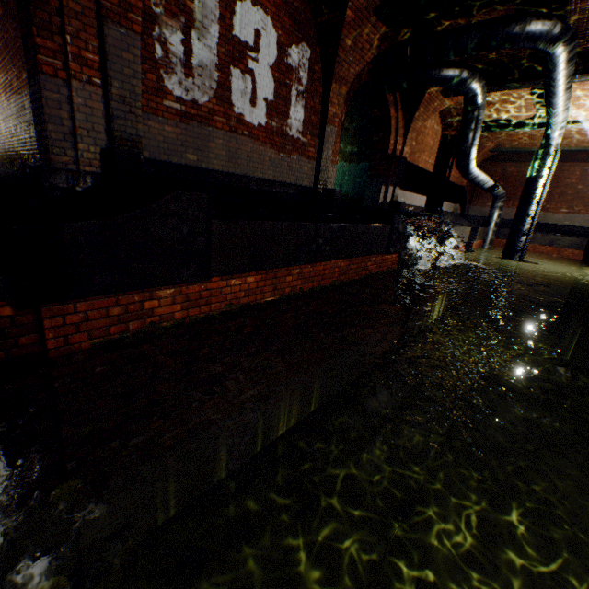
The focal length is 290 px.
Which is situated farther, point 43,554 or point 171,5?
point 171,5

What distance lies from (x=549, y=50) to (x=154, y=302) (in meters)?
9.58

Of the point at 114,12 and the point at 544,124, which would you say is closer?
the point at 114,12

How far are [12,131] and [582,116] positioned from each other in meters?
19.4

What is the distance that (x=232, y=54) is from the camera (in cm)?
538

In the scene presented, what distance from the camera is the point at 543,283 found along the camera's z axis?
61.7 feet

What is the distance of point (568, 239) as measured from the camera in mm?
17672

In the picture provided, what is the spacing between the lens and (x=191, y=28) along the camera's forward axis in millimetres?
4758

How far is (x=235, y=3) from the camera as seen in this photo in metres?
5.16

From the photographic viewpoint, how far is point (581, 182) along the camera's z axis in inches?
730

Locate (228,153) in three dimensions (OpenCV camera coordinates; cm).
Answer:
(-131, -282, 587)

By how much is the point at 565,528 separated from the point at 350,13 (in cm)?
1121

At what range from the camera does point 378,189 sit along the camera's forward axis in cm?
1127

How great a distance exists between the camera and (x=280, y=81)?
632cm

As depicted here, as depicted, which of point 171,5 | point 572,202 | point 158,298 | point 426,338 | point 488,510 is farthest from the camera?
point 572,202

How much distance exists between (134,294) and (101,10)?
3.78 metres

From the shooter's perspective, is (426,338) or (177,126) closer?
(177,126)

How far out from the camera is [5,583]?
9.93ft

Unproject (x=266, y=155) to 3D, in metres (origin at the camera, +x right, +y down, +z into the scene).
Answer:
(-0.63, -3.10, 6.59)

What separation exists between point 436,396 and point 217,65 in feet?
33.2

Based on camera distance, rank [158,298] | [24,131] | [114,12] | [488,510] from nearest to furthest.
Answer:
[158,298] < [114,12] < [488,510] < [24,131]

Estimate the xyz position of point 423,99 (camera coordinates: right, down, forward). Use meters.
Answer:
(4.37, -6.58, 9.96)

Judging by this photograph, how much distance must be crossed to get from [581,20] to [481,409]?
1001 centimetres
